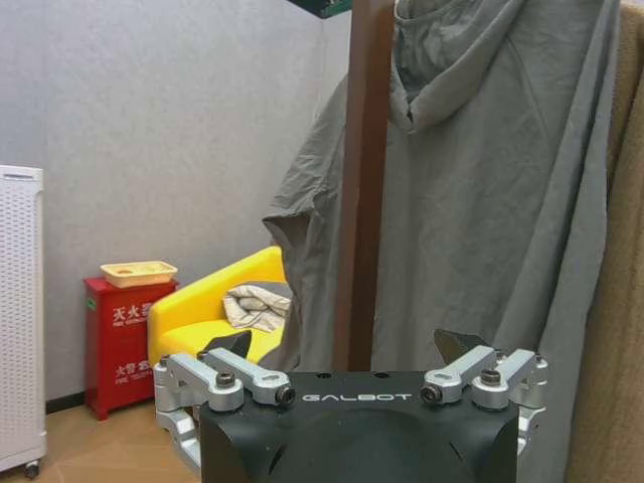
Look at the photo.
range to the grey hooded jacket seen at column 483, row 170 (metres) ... 0.40
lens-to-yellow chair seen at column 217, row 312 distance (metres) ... 1.94
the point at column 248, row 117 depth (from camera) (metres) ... 2.28
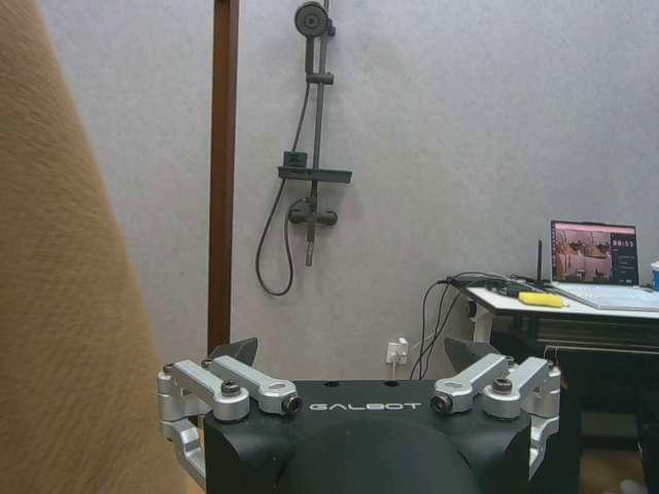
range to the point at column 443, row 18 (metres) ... 1.58
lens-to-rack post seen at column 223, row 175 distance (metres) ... 0.84
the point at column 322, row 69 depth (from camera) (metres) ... 1.54
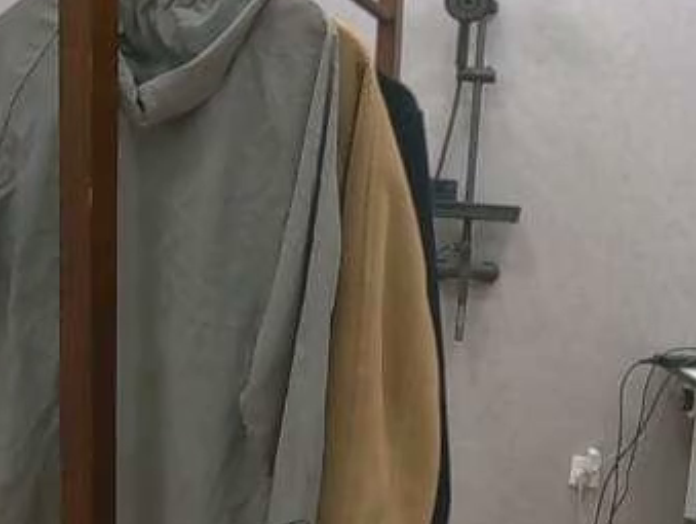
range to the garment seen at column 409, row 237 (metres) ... 0.86
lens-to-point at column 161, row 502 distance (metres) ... 0.83
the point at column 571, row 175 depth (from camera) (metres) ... 2.26
